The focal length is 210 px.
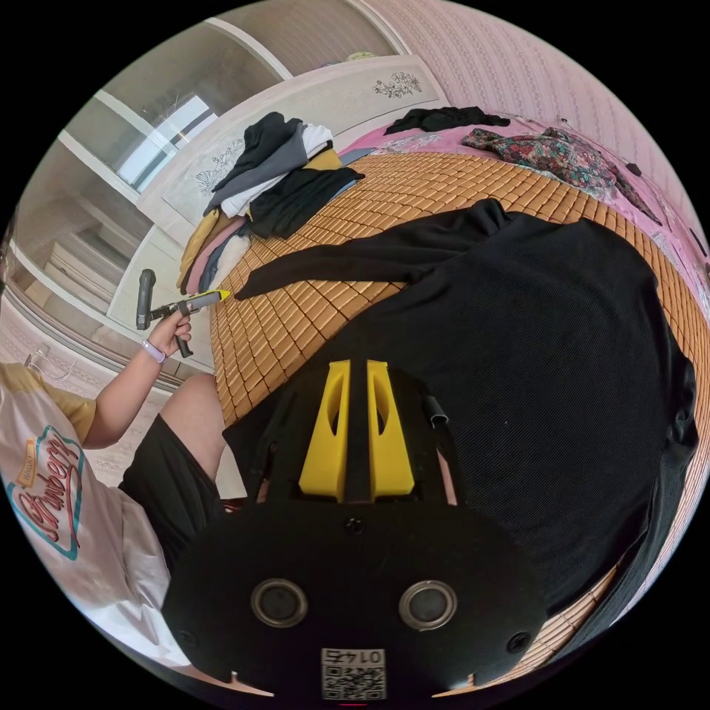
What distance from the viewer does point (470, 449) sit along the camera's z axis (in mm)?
153

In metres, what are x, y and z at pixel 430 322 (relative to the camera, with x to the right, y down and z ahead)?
(0.082, -0.043, 0.211)

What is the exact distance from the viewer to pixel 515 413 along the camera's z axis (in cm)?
14.5

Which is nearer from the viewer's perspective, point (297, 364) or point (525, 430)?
point (525, 430)

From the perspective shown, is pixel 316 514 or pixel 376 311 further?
pixel 376 311

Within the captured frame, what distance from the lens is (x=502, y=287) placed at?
185mm

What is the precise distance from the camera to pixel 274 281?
386mm

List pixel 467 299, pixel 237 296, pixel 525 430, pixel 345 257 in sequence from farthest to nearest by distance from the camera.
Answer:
1. pixel 237 296
2. pixel 345 257
3. pixel 467 299
4. pixel 525 430

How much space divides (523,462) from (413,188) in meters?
0.497

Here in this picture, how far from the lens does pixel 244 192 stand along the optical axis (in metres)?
0.382

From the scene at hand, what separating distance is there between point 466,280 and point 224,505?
0.627 meters

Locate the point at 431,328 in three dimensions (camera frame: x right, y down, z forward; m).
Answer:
(0.082, -0.037, 0.208)

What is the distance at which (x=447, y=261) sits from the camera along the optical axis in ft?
0.754

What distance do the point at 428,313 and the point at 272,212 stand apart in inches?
19.66

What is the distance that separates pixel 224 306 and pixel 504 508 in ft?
2.196

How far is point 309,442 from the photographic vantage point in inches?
2.81

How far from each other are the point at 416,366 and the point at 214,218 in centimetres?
64.9

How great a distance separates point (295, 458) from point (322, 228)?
1.598 feet

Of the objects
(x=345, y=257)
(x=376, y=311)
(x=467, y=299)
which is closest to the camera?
(x=467, y=299)

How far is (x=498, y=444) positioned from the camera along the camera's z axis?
0.143 metres

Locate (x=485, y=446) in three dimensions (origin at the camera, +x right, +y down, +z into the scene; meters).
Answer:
(0.112, 0.071, 0.148)

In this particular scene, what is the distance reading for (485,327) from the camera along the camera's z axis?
183mm

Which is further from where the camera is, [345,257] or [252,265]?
[252,265]
